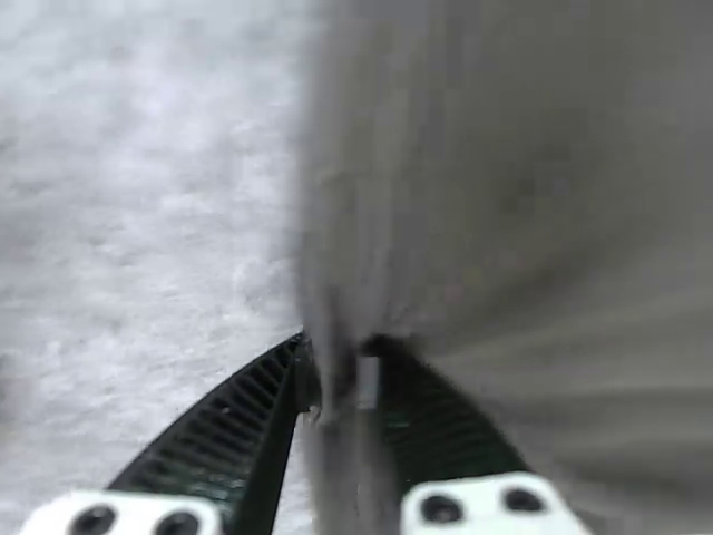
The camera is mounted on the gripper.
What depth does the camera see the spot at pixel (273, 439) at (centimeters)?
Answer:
9.6 cm
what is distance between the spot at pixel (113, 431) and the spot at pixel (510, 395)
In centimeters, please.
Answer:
9.6 cm
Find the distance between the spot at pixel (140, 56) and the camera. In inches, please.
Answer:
2.8 in
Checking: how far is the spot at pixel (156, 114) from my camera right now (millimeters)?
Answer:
77 mm
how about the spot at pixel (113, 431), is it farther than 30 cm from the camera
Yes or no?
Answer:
no
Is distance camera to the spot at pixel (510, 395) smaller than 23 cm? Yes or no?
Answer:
yes
